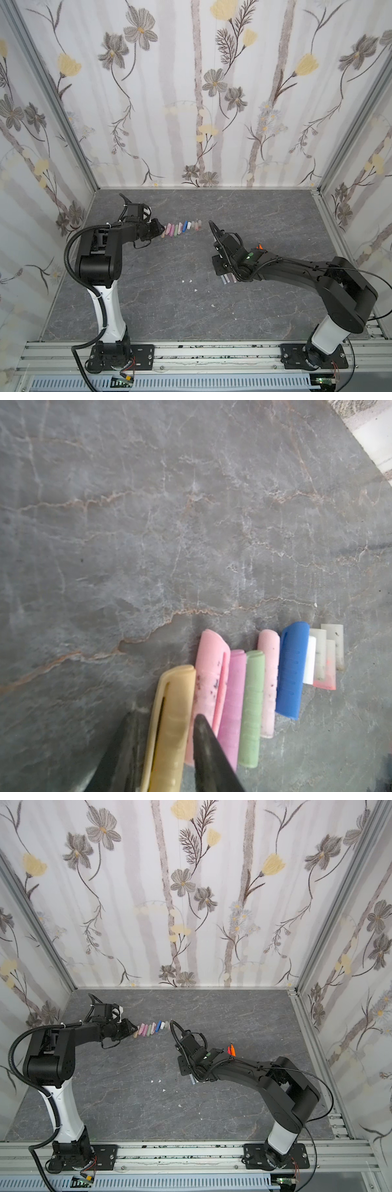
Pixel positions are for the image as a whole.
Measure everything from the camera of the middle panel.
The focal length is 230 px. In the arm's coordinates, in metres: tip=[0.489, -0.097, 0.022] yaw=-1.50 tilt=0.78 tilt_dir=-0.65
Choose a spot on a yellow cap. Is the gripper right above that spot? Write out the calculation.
Yellow cap: at (170, 738)
Spot straight below the gripper: (151, 718)
Gap right in the picture ≈ 0.006 m
Gap up in the picture ≈ -0.006 m
Picture right, in the arm's axes = (cos(yaw), sin(yaw)) = (cos(-1.50), sin(-1.50)) = (0.071, -0.997)
Picture up, in the arm's axes = (-sin(yaw), cos(yaw)) = (0.997, 0.071)
Move = gap right · picture right + gap up · picture up = 0.006 · (0.071, -0.997) + (-0.006) · (0.997, 0.071) = (-0.006, -0.006) m
New position = tip + move = (0.489, -0.097) + (-0.006, -0.006) = (0.483, -0.103) m
Length of the move = √((-0.006)² + (-0.006)²) = 0.008 m
Lined up (within 0.02 m)? 0.008 < 0.02, so yes
